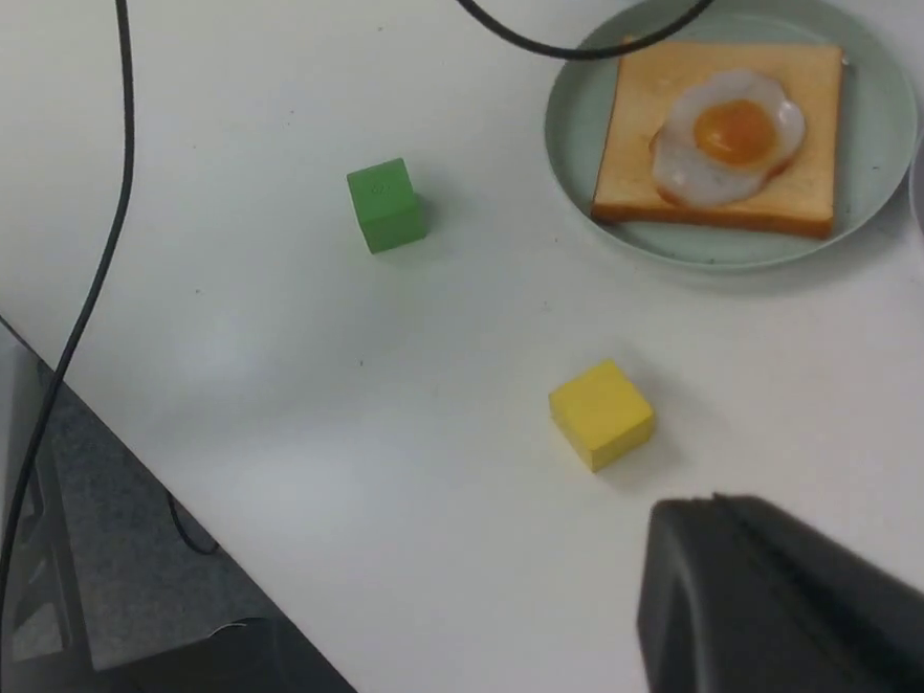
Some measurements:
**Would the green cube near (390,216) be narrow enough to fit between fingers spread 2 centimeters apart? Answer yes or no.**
No.

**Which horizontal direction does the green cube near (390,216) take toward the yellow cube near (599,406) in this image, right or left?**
right

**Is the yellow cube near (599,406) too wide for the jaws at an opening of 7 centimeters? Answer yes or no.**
No.

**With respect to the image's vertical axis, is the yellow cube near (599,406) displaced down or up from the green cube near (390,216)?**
down

